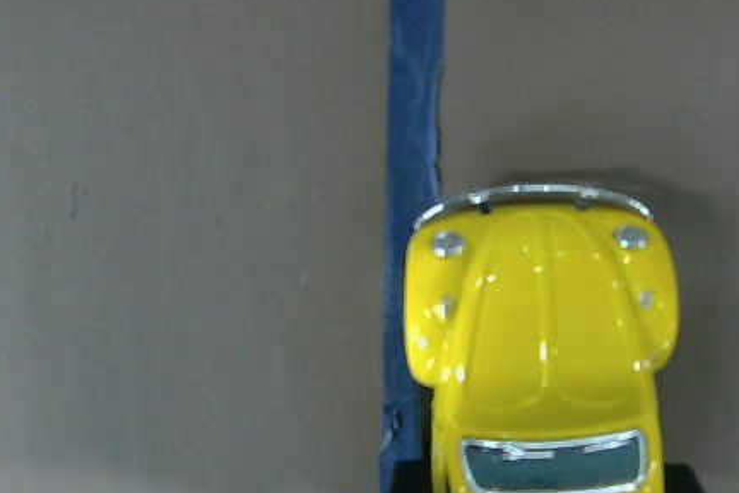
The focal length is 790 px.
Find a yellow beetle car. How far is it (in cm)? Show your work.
Pixel: (541, 290)
Opposite edges: (431, 408), (656, 408)
Apparent size = 656 - 431 = 225 px
Actual size ≈ 3.6 cm
Depth = focal length × actual size / apparent size = 790 × 3.6 / 225 = 12.6 cm
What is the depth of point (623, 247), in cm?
13.5
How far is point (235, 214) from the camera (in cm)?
14.9
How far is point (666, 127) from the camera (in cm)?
15.2
